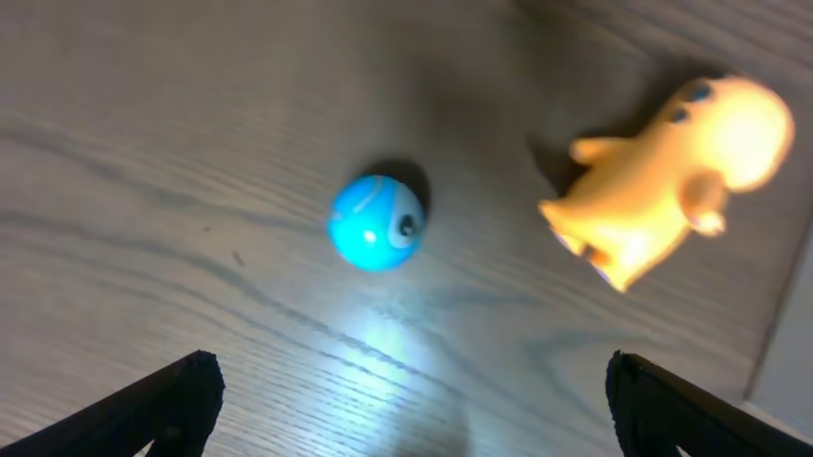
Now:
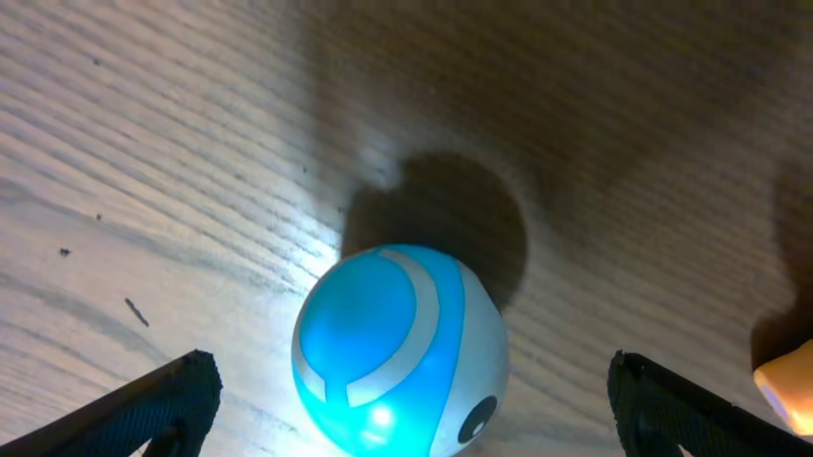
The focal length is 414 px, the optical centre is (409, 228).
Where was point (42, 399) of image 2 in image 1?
[173, 335]
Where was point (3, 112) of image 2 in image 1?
[191, 161]
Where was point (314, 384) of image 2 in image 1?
[338, 216]
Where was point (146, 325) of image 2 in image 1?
[243, 266]
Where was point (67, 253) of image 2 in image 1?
[208, 230]
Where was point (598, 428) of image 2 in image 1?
[496, 290]
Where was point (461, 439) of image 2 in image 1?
[400, 232]
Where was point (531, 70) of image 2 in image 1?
[418, 111]
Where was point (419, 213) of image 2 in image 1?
hidden
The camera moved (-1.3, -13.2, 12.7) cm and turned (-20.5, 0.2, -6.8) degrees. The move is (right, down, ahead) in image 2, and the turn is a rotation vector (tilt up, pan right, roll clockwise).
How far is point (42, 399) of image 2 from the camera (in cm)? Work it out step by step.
Same point in image 1: (173, 335)
Lens distortion: small
Corrected for the turn = (173, 335) rotated by (20.5, -0.2, 6.8) degrees = (173, 156)
Parallax in y = 156 - 399 = -243 px
Pixels from centre = 156 - 228 = -72 px
Depth = (focal length * move down - pixels from centre * move ahead) / parallax = (414 * (-13.2) - (-72) * 12.7) / (-243) = (-5464.8 - (-914.4)) / (-243) = -4550.4 / (-243) = 18.7 cm
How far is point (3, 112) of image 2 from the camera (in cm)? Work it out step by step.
Same point in image 1: (191, 161)
Lens distortion: small
Corrected for the turn = (191, 161) rotated by (20.5, -0.2, 6.8) degrees = (177, -40)
Parallax in x = 177 - 3 = 174 px
Pixels from centre = 177 - 409 = -232 px
Depth = (focal length * move right - pixels from centre * move ahead) / parallax = (414 * (-1.3) - (-232) * 12.7) / 174 = (-538.2 - (-2946.4)) / 174 = 2408.2 / 174 = 13.8 cm
